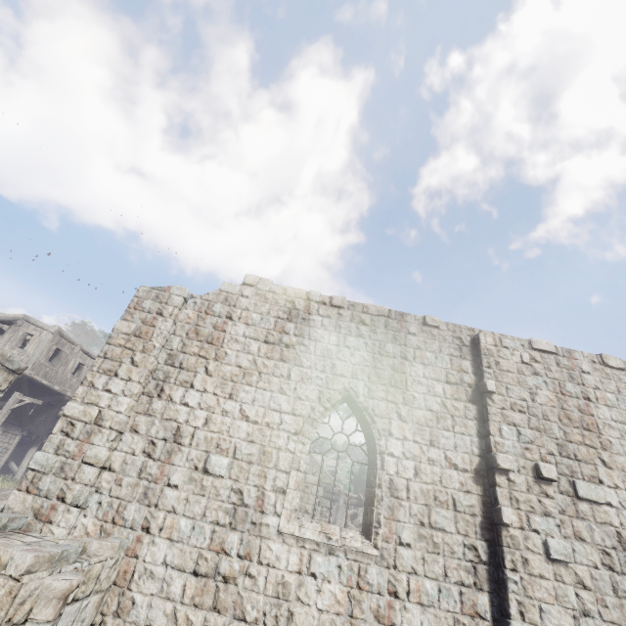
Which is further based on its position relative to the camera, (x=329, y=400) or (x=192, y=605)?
(x=329, y=400)

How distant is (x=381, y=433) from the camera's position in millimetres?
7492

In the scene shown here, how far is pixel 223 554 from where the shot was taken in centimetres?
616

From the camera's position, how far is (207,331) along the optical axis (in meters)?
8.54

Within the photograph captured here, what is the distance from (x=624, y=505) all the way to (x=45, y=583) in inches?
435

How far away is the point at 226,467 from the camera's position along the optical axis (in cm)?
689

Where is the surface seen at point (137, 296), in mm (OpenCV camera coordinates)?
(-4781, -439, 8523)

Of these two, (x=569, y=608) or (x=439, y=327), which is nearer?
(x=569, y=608)

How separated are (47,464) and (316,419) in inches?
222

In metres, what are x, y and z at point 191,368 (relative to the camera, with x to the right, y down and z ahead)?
(-3.10, 1.41, 7.98)

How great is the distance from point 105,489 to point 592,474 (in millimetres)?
10965

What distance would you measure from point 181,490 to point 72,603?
2.16m

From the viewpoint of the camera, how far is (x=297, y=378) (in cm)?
812

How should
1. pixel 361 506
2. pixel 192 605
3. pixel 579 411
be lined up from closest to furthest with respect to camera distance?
pixel 192 605, pixel 579 411, pixel 361 506

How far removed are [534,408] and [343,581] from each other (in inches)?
236

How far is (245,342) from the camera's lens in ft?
27.8

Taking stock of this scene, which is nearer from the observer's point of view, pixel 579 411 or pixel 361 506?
pixel 579 411

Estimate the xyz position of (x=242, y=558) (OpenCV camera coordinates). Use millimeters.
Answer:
(-1393, 4832, 6148)

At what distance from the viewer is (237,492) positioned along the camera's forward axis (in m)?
6.71

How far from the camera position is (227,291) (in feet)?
30.4

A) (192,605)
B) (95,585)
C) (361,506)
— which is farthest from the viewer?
(361,506)

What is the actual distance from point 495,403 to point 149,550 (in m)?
8.31

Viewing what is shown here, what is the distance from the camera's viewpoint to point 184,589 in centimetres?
584
